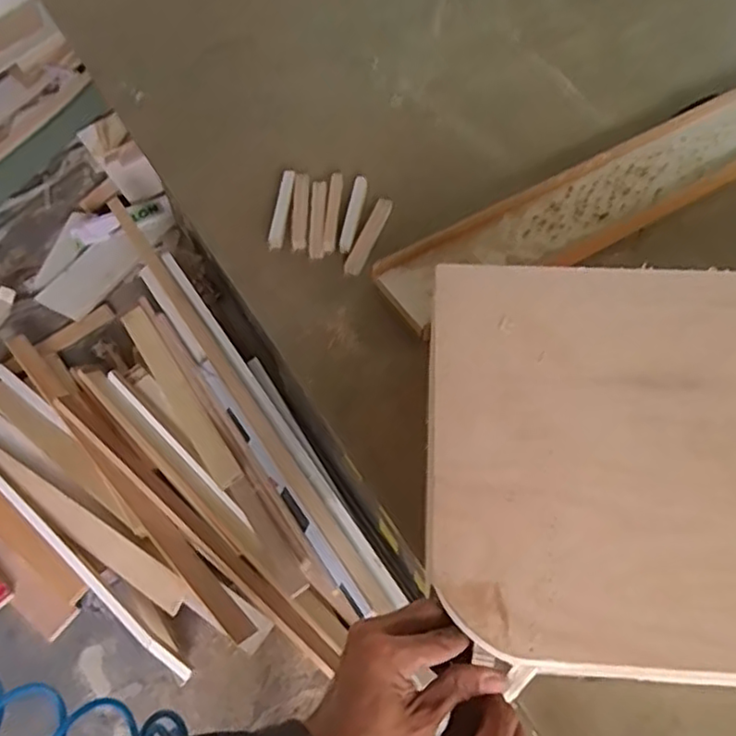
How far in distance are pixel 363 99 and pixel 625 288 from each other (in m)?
0.560

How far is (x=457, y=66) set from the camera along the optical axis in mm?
1008

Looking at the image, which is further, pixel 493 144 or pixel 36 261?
pixel 36 261

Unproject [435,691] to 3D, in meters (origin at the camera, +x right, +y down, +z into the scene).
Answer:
(0.043, 0.208, 0.426)

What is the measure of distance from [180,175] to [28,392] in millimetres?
924

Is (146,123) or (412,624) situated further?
(146,123)

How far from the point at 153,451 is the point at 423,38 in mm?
996

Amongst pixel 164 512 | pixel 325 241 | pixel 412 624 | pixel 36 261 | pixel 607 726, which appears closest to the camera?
pixel 412 624

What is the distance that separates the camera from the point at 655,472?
0.481 m

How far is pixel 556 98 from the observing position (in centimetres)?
97.3

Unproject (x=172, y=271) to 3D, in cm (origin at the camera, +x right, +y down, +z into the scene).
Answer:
(-46.4, -22.9, 156.8)

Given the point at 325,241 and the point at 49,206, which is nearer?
the point at 325,241

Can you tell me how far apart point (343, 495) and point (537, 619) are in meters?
0.923

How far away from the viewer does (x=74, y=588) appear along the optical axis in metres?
1.350

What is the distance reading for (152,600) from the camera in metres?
1.293

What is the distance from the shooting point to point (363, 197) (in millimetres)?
843

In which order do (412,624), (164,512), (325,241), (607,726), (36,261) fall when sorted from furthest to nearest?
(36,261)
(164,512)
(325,241)
(607,726)
(412,624)

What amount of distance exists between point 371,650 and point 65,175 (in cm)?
199.9

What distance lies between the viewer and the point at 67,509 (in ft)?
4.722

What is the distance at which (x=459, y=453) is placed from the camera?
1.593 feet

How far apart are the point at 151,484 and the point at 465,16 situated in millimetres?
1091

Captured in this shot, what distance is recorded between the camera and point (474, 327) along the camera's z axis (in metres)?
0.548

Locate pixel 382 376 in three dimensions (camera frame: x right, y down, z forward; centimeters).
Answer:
(1.5, 0.9, 71.1)
